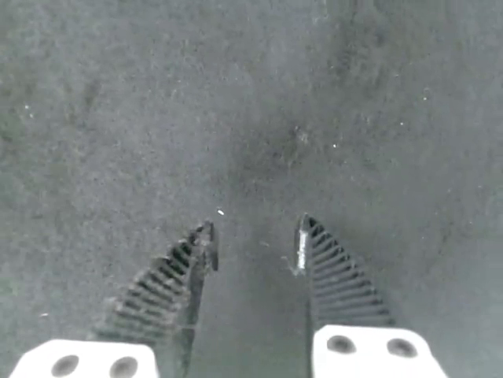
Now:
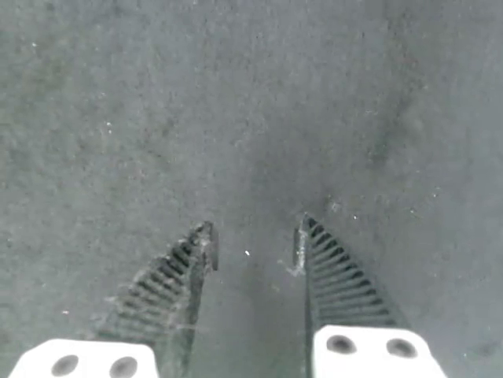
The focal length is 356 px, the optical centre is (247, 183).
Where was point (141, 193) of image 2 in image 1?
[84, 173]
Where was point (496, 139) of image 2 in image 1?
[485, 15]
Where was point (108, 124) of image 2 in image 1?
[26, 106]
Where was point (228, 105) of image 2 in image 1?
[151, 53]
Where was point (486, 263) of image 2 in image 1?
out of view
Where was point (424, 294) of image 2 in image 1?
[442, 214]
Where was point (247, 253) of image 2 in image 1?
[221, 212]
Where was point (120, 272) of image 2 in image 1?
[89, 262]
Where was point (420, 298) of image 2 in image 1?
[437, 220]
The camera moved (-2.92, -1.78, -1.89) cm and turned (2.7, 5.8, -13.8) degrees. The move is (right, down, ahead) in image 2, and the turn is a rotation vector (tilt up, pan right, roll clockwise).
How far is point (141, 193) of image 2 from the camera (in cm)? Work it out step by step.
Same point in image 1: (84, 173)
Lens distortion: small
With the camera's turn undone = (84, 173) rotated by (-2.7, -5.8, 13.8) degrees = (45, 145)
Parallax in x = 45 - 141 = -96 px
Pixels from centre = 45 - 247 = -202 px
Depth = (focal length * move right - pixels from centre * move ahead) / parallax = (356 * (-2.92) - (-202) * (-1.89)) / (-96) = (-1039.52 - 381.78) / (-96) = -1421.3 / (-96) = 14.8 cm
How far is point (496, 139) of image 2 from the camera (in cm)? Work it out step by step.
Same point in image 1: (485, 15)
Lens distortion: small
With the camera's turn undone = (485, 15) rotated by (-2.7, -5.8, 13.8) degrees = (461, 97)
Parallax in y = 97 - 139 = -42 px
Pixels from centre = 97 - 183 = -86 px
Depth = (focal length * move down - pixels from centre * move ahead) / parallax = (356 * (-1.78) - (-86) * (-1.89)) / (-42) = (-633.68 - 162.54) / (-42) = -796.22 / (-42) = 19.0 cm
